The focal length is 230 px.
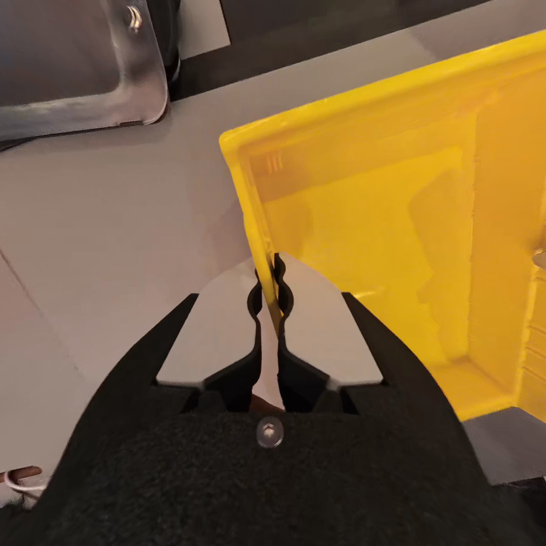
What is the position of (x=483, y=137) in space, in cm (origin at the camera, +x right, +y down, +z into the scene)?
(16.5, -10.6, 17.9)

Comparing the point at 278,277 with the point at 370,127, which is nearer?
the point at 278,277

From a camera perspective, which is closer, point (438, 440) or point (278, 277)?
point (438, 440)

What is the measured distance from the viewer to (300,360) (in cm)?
6.8

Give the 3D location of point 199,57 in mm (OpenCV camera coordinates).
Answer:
(-58, -171, 182)

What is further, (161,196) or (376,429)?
(161,196)

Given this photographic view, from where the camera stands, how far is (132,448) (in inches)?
1.84

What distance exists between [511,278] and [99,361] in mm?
418

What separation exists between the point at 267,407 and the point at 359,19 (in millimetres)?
369

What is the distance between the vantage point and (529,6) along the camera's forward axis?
0.574 ft

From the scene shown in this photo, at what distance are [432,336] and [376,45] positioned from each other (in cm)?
27.0

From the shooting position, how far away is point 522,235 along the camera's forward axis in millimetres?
175

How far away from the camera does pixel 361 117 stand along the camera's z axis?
15.5 centimetres

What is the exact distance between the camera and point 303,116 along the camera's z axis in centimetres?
9.3

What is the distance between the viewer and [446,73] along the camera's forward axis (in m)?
0.092

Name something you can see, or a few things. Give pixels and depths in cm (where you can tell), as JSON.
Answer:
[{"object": "clear plastic container", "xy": [74, 65]}, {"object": "empty yellow plastic box", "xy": [384, 236], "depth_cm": 20.9}]

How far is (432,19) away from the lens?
17.7 cm

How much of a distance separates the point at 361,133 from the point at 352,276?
0.387 ft
